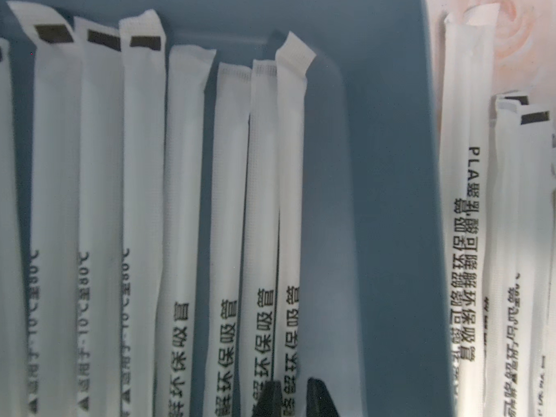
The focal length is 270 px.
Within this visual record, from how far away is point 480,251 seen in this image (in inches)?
4.43

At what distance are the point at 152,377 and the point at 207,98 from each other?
0.09 m

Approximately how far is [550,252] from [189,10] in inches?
7.06

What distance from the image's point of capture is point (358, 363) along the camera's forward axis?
0.10m

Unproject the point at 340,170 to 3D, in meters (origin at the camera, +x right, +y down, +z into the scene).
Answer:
(0.025, -0.013, 0.108)

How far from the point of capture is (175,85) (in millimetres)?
98

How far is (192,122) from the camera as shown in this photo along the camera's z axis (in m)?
0.10

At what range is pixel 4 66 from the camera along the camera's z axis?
0.09 meters

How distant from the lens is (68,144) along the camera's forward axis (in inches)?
3.59

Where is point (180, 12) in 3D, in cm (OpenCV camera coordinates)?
(-3.1, -5.9, 9.5)

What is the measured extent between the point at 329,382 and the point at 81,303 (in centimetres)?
8.8

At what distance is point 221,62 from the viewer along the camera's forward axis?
10.3cm

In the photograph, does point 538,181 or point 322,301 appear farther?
point 538,181

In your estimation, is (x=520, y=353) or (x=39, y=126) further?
(x=520, y=353)

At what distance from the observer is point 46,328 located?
0.09 m

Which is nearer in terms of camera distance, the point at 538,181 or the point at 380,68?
the point at 380,68

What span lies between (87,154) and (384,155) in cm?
9.5
